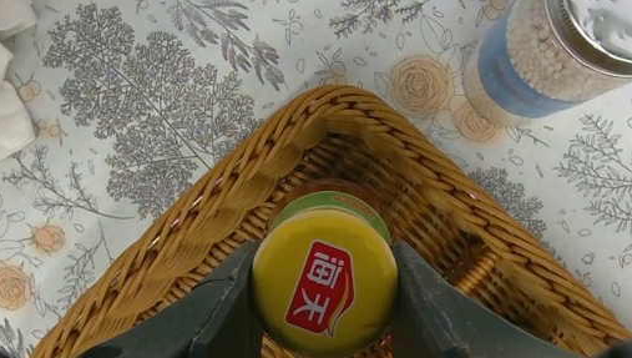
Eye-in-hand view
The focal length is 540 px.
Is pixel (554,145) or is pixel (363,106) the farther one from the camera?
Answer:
Pixel (554,145)
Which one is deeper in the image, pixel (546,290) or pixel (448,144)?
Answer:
Pixel (448,144)
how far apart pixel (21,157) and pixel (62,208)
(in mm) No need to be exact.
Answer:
42 mm
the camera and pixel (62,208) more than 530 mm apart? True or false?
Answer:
False
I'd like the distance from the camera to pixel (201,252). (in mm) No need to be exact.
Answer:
314 mm
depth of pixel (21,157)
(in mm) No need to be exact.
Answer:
342 mm
